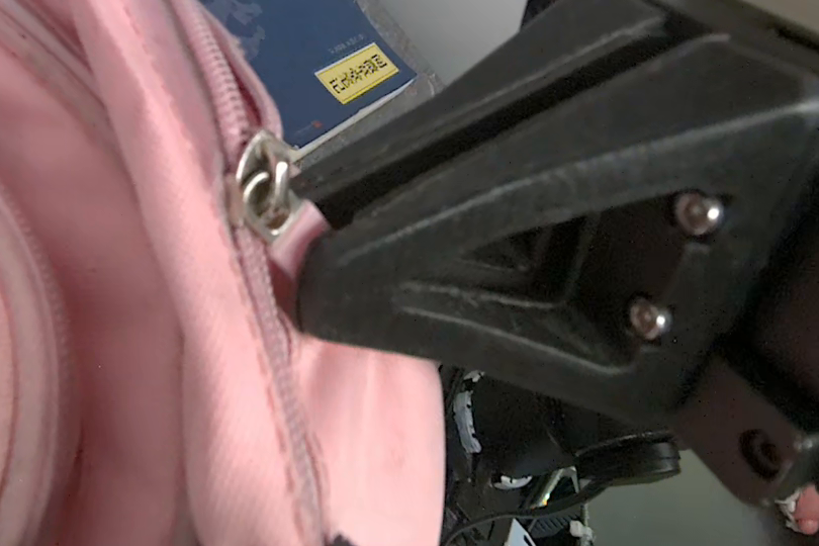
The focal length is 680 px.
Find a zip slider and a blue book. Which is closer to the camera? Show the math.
Zip slider: pixel (264, 200), depth ~ 10.6 cm
Blue book: pixel (332, 70), depth ~ 49.8 cm
Comparison: 10.6 < 49.8
Closer: zip slider
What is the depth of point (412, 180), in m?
0.107
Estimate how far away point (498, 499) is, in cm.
41.3
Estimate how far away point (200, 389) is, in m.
0.089
